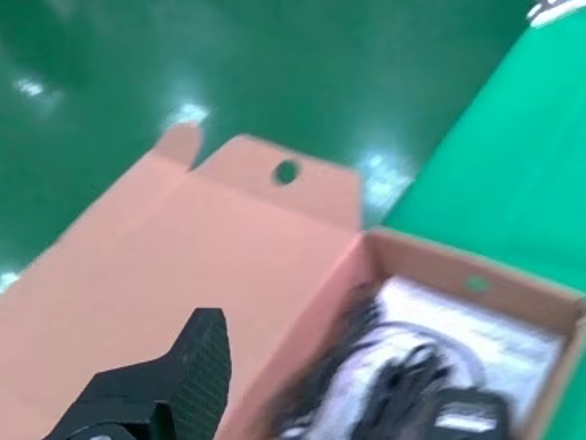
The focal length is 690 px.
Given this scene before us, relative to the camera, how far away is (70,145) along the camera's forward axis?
29.79 inches

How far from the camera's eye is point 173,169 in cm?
64.0

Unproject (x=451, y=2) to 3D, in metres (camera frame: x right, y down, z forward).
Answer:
(0.177, -0.240, 0.770)

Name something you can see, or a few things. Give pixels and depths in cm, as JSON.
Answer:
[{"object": "box", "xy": [531, 432], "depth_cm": 40.3}]

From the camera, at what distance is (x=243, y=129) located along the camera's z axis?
0.708 m

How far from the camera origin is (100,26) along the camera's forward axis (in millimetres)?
921

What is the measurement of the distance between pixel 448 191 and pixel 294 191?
0.424 ft

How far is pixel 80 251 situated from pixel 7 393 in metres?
0.131

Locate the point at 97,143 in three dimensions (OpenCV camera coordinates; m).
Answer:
(-0.191, -0.074, 0.748)

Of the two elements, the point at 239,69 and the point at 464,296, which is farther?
the point at 239,69

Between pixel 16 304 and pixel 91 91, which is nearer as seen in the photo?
pixel 16 304

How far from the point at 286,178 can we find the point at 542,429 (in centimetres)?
30.4

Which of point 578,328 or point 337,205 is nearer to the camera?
point 578,328

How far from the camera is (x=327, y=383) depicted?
0.472 metres

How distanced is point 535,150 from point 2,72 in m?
0.638

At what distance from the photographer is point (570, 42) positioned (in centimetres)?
66.8

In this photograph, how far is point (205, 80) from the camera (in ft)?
2.570

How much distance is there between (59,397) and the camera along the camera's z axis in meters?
0.500
